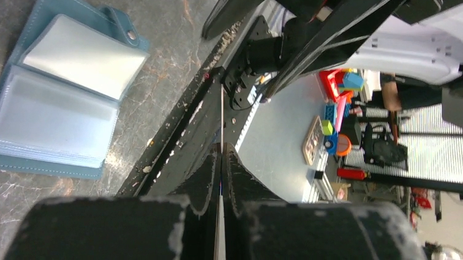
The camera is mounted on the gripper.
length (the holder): 6.1 in
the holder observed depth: 9.0 in
